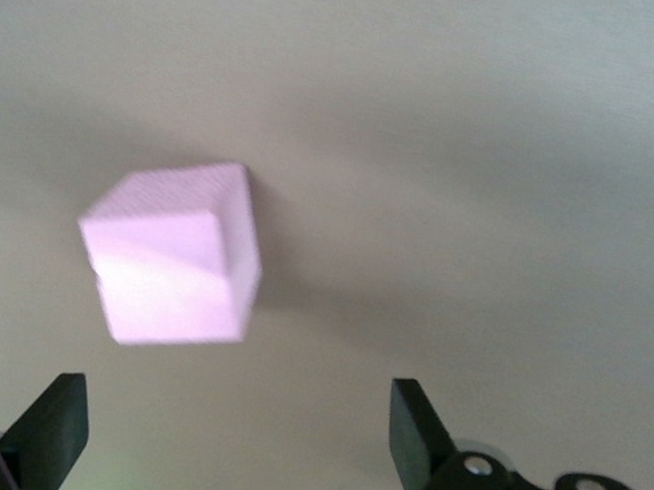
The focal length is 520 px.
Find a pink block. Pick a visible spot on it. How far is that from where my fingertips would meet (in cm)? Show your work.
Where the fingertips would meet: pixel (239, 404), depth: about 16.4 cm
Pink block: pixel (171, 236), depth: about 21.0 cm
Ahead = object depth - fingertip depth = 21.0 - 16.4 = 4.6 cm
Right of the fingertips: about -3.1 cm
Down from the fingertips: about -5.1 cm
Straight-line distance = sqrt(ahead^2 + right^2 + down^2) = sqrt(4.6^2 + (-3.1)^2 + (-5.1)^2) = 7.5 cm
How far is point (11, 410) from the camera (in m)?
0.347
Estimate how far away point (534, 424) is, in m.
0.302
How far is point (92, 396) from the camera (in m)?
0.333
